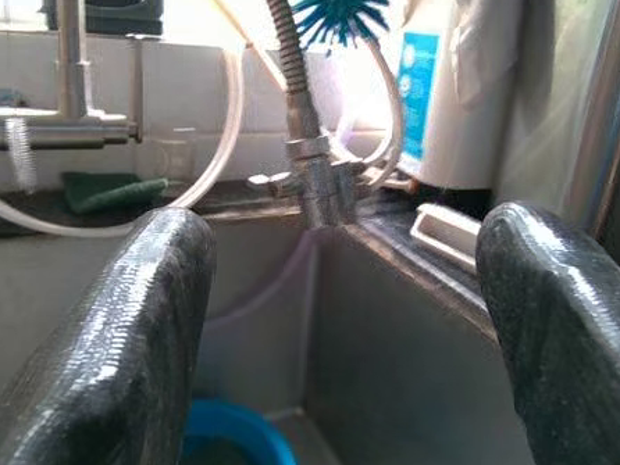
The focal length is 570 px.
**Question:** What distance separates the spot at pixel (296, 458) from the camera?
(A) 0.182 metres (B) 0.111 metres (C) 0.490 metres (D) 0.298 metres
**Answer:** C

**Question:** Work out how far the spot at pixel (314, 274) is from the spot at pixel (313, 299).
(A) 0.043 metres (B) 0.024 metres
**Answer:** B

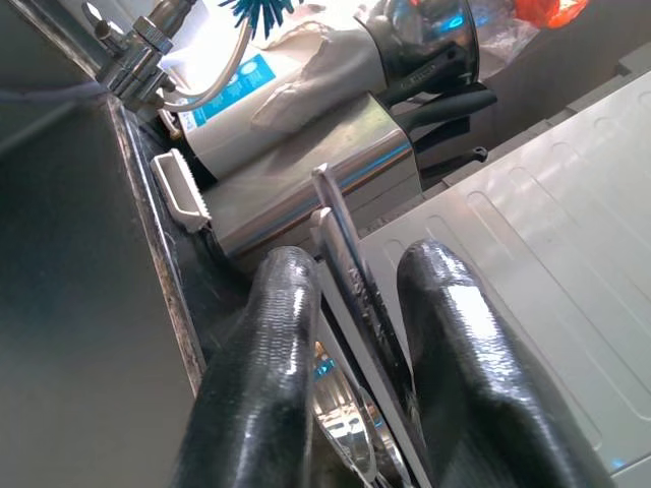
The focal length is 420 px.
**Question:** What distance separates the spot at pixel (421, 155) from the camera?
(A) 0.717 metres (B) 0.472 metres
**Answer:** B

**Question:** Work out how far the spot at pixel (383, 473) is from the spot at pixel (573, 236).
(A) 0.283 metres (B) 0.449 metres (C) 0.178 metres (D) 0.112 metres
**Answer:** B

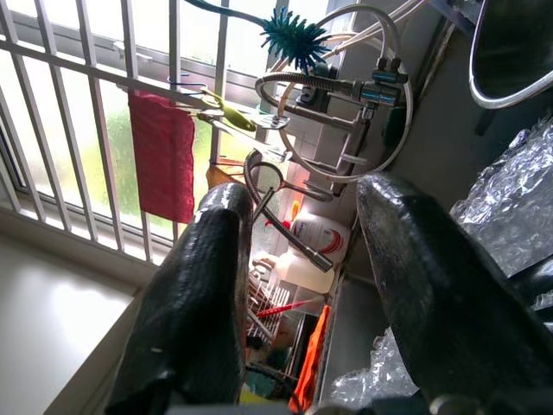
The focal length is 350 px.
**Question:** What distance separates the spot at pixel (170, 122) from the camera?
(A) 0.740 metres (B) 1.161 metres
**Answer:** A

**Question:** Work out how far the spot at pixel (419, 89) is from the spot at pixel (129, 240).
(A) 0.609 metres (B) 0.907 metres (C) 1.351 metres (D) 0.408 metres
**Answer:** B

